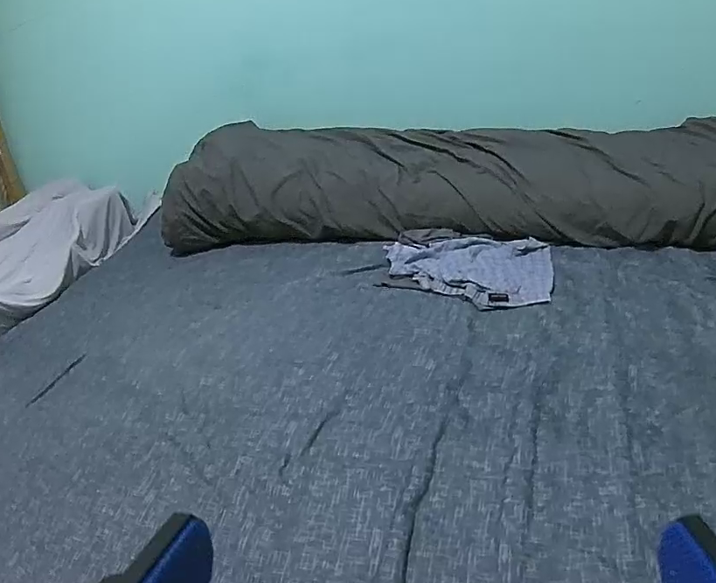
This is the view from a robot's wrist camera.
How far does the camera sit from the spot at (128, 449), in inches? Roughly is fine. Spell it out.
twenty-five inches
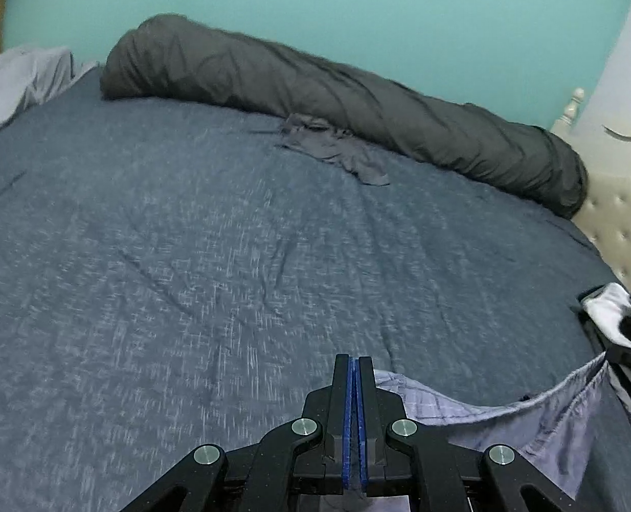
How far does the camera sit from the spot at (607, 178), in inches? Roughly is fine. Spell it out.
thirty-one inches
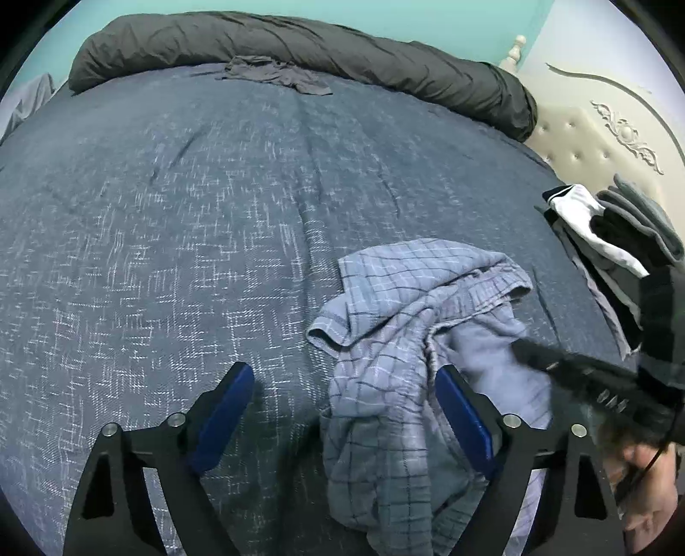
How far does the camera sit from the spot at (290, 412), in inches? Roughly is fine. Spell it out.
five inches
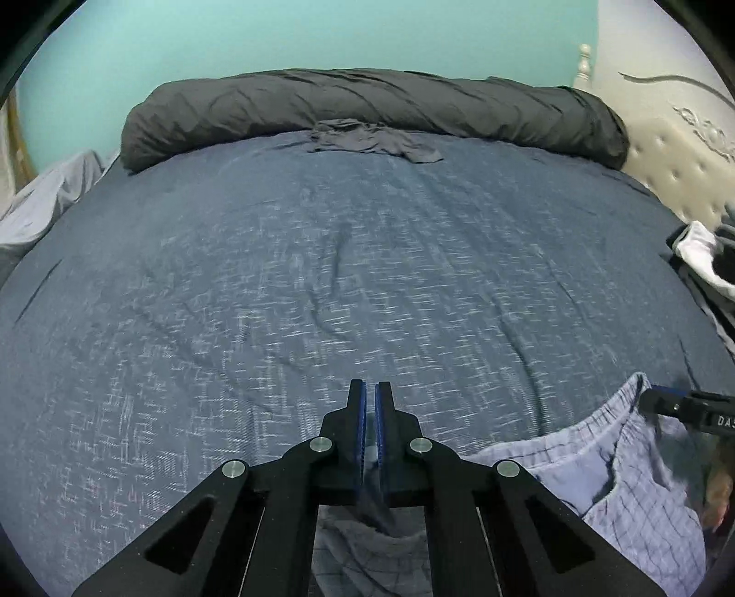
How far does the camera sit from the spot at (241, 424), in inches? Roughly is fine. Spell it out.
six inches
